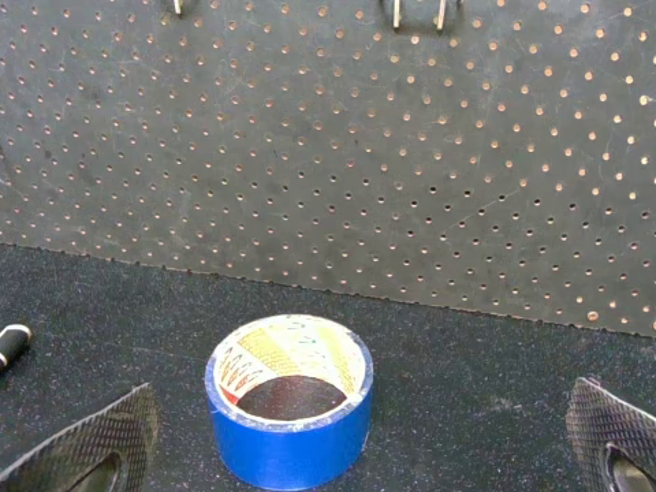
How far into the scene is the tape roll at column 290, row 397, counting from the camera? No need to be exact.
0.28 meters
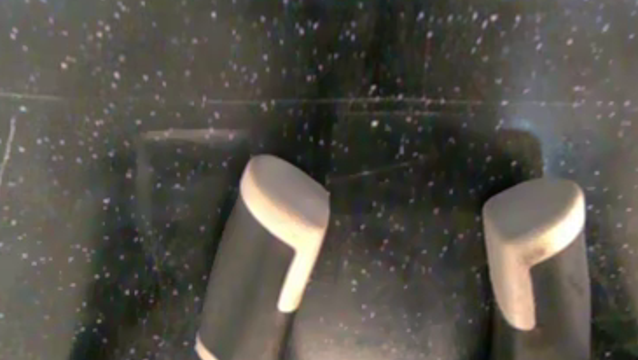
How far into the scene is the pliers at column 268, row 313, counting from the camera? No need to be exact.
0.07 meters
